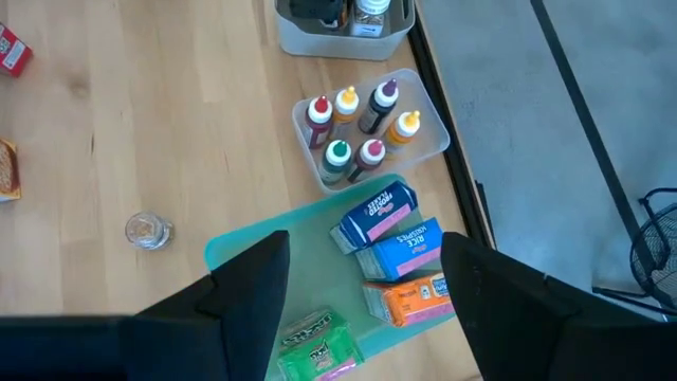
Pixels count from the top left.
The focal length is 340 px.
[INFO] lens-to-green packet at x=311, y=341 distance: 32.0 cm
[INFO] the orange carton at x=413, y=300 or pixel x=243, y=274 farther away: The orange carton at x=413, y=300
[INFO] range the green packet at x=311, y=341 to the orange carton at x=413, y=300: 10.5 cm
